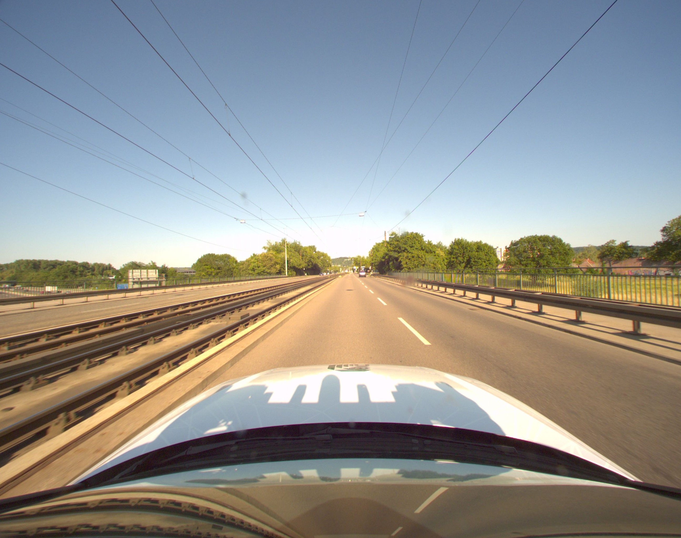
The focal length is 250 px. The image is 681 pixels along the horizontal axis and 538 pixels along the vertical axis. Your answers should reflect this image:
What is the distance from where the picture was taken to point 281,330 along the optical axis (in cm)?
672

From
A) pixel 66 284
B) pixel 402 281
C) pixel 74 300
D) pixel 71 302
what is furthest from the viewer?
pixel 402 281

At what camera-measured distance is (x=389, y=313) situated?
29.4 feet

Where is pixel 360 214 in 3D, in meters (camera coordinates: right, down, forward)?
(1.71, -5.89, 28.59)

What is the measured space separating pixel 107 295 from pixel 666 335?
1023 inches

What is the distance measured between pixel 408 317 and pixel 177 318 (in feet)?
23.5

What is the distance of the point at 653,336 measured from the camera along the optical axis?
5.22m

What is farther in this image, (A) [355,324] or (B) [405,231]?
(B) [405,231]

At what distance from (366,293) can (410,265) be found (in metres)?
38.6

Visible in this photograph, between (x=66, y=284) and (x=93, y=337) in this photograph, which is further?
(x=66, y=284)

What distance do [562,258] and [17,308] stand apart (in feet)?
321

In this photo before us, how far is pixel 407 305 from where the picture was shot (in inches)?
432

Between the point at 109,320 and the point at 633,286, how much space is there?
1689 centimetres

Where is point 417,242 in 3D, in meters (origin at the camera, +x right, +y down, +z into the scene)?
(17.00, -5.92, 60.38)

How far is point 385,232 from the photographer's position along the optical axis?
228ft

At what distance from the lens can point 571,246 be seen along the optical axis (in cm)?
6739

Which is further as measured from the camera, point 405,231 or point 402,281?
point 405,231

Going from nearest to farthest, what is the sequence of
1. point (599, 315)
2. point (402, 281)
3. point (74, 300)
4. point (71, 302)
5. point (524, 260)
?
point (599, 315) → point (71, 302) → point (74, 300) → point (402, 281) → point (524, 260)

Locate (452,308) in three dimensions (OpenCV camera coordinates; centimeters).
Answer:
(433, 161, 1024)

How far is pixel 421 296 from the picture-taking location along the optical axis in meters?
14.3

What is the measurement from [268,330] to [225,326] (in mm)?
2061

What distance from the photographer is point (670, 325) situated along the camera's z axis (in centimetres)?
452

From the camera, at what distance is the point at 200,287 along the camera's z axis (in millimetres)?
28691
